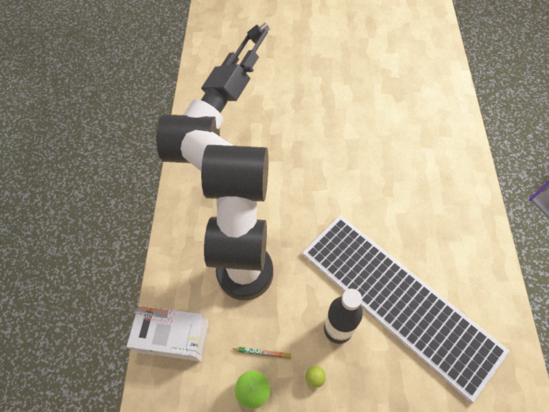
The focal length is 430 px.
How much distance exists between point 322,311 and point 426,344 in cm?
21.3

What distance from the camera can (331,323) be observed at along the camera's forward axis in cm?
75.8

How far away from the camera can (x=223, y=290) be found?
90.7 centimetres

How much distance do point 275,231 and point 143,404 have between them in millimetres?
444

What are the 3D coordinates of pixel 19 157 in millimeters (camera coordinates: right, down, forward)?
(-1262, -239, 2111)

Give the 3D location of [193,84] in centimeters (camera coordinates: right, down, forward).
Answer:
(-23.0, -34.3, 120.8)

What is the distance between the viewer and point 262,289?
0.891 meters

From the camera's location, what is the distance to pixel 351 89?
1178mm

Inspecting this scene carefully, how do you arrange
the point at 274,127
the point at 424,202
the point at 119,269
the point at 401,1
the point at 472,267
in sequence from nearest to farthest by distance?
the point at 472,267
the point at 424,202
the point at 274,127
the point at 401,1
the point at 119,269

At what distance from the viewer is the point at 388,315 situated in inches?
34.29

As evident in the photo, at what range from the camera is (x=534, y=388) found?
0.814m

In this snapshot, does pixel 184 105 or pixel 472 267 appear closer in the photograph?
pixel 472 267

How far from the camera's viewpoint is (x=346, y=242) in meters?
0.949

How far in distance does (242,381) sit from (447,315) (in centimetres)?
43.2

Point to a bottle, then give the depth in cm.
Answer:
(344, 316), 71.9 cm

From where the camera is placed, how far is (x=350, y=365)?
84.5cm

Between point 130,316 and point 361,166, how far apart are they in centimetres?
117.1

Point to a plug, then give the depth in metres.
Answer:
(257, 32), 0.899 metres

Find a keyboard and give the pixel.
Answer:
(408, 308)

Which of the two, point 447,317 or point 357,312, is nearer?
point 357,312

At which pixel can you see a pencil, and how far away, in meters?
(263, 352), 0.853 meters
